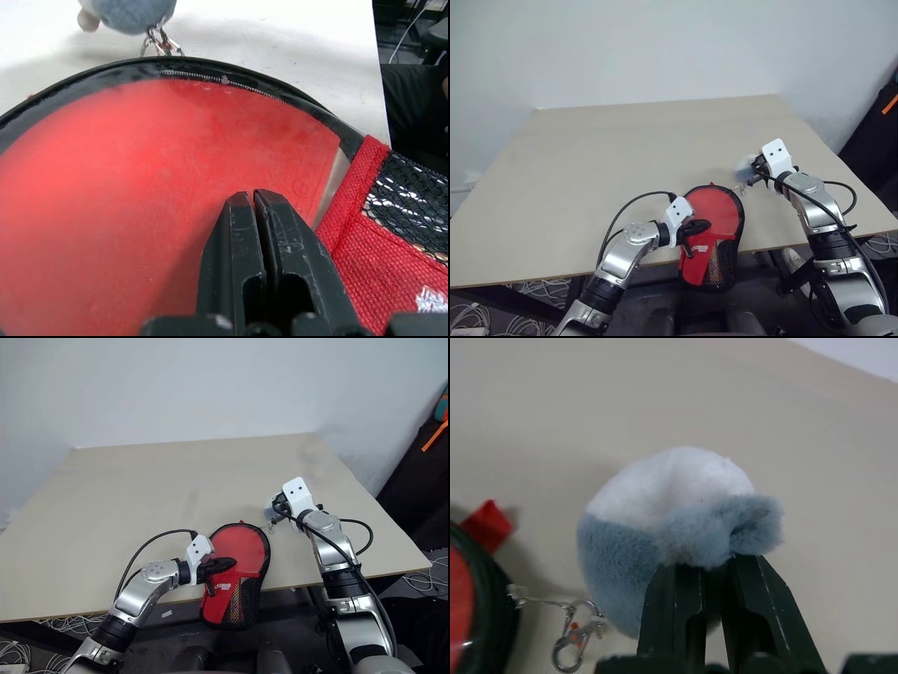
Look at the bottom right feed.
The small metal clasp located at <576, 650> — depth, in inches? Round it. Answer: 6
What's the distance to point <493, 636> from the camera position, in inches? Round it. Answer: 5
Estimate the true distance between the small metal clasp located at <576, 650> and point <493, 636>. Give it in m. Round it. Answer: 0.04
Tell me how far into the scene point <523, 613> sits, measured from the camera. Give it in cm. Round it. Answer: 15
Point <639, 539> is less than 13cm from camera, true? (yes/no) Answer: Yes
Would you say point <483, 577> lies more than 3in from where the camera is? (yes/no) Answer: Yes
